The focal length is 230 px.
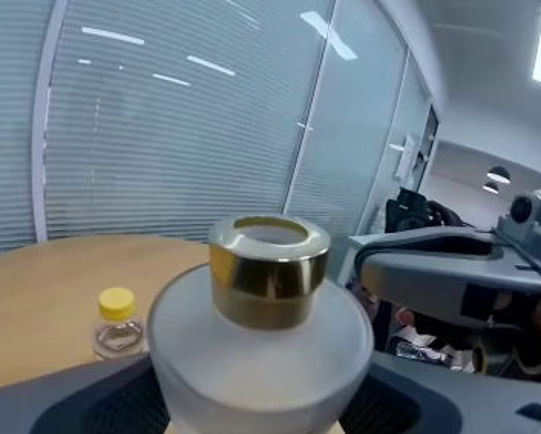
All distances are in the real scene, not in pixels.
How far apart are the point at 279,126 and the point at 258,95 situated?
7.25 inches

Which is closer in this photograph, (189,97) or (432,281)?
(432,281)

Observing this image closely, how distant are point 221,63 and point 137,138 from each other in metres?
0.410

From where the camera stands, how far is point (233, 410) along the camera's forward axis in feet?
0.137

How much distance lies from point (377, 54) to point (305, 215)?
125.6 centimetres

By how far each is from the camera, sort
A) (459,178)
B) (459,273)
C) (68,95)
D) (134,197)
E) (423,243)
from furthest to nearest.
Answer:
1. (459,178)
2. (134,197)
3. (68,95)
4. (423,243)
5. (459,273)

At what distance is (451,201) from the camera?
3374mm

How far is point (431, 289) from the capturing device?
3.96 inches

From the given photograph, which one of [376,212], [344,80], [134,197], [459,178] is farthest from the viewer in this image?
[459,178]

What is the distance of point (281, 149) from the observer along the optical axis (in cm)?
111.6

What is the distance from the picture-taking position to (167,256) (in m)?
0.656

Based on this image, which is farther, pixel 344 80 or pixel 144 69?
pixel 344 80

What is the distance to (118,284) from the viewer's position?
46.6cm

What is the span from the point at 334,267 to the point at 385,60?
173.8 cm

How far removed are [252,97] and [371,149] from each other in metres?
1.200

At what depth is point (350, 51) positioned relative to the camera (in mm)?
1200

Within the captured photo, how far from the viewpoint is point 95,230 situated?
26.13 inches

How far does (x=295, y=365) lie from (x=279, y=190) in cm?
117.5

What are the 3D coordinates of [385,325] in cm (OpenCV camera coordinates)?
(38.0, 34.7, 66.7)

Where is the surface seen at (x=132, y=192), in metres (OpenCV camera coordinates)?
(-0.469, -0.092, 0.717)

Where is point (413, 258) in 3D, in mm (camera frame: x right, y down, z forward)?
(75, 20, 111)

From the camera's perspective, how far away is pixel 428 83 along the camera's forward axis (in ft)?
7.259

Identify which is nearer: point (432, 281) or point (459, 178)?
point (432, 281)
